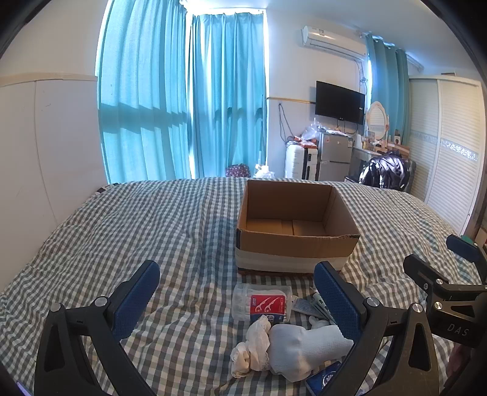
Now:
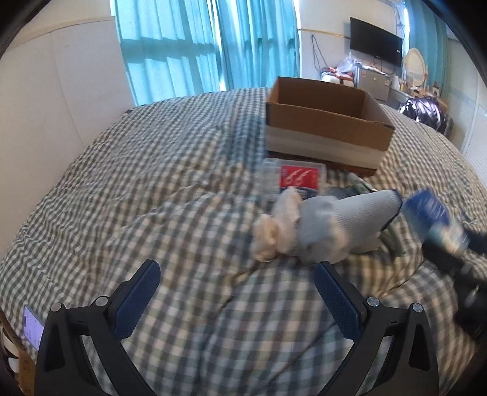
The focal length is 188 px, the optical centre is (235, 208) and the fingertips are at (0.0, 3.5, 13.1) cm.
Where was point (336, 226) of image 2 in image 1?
[303, 361]
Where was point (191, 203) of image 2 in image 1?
[171, 326]
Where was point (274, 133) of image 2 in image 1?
[243, 255]
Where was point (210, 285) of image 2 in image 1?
[198, 395]
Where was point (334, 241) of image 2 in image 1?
[301, 370]
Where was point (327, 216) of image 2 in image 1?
[296, 353]
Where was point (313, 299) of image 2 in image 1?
out of view
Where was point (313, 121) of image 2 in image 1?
[281, 246]
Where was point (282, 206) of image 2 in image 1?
[254, 337]
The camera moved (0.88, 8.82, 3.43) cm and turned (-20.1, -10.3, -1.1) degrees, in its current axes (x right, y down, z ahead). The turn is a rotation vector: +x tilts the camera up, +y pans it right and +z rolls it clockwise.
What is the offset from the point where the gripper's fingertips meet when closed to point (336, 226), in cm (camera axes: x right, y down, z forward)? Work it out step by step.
Match in image 1: (303, 361)
Lens distortion: too large to triangulate
Estimated depth ≈ 14.3 cm
Right of the camera ≈ 8.6 cm
Down from the camera ≈ 1.5 cm
Offset = (right, down, depth) - fingertips = (8.6, 1.5, 14.3) - (0.0, 3.5, 13.1) = (8.6, -2.0, 1.2) cm
Between the fingers? no
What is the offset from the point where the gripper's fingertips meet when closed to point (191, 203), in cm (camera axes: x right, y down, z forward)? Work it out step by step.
Match in image 1: (171, 326)
Lens distortion: too large to triangulate
Estimated depth ≈ 24.9 cm
Right of the camera ≈ -6.0 cm
Down from the camera ≈ -0.8 cm
Offset = (right, down, depth) - fingertips = (-6.0, -0.8, 24.9) - (0.0, 3.5, 13.1) = (-6.0, -4.3, 11.8) cm
Between the fingers? no
